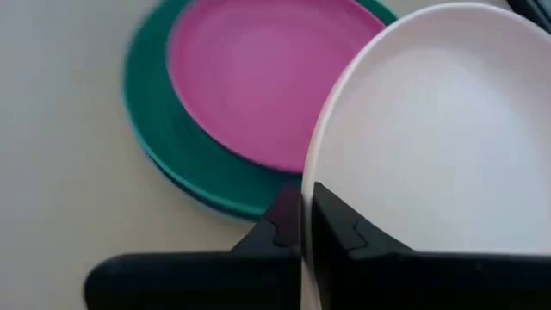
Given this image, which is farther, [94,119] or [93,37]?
[93,37]

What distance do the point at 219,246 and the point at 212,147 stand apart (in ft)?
0.228

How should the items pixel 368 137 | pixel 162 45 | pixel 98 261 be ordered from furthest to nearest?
pixel 162 45, pixel 98 261, pixel 368 137

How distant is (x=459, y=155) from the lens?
0.467 feet

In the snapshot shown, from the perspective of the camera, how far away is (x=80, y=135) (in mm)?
221

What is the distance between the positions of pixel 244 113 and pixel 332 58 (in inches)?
3.68

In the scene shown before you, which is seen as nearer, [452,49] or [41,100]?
[452,49]

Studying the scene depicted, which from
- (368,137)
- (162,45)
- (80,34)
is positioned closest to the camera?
(368,137)

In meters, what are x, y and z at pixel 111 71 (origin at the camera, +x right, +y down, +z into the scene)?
(-0.148, -0.076, 0.250)

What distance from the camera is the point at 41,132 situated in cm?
21.9

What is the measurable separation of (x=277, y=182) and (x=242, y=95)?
0.236ft

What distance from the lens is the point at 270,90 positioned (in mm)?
216

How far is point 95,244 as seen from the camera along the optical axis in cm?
18.8

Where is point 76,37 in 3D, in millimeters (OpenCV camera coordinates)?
(-190, -112, 263)

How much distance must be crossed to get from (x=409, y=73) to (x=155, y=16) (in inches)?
8.00

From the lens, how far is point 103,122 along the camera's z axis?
0.228 metres

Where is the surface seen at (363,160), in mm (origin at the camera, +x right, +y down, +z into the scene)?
(39, 3, 124)

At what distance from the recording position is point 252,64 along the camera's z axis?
220 millimetres

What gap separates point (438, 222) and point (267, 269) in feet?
0.426

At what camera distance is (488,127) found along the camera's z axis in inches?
5.86

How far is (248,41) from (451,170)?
0.561 ft

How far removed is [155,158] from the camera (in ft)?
0.592

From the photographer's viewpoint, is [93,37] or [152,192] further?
[93,37]
